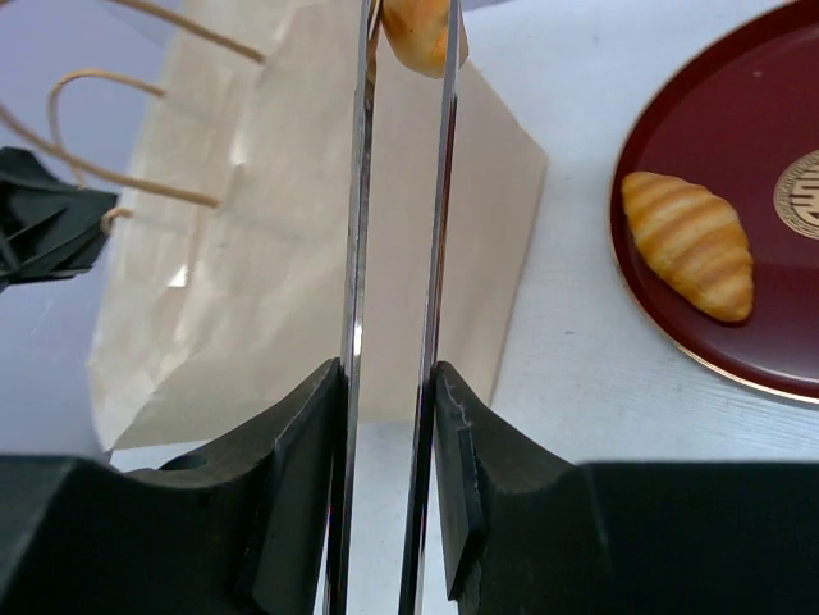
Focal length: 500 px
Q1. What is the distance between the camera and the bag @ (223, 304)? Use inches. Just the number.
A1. 10.0

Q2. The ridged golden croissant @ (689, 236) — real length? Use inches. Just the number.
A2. 5.1

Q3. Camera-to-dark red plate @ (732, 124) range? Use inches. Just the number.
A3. 15.7

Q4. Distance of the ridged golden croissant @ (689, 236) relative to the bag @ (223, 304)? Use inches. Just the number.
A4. 12.4

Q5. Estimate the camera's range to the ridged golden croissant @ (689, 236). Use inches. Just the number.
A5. 13.9

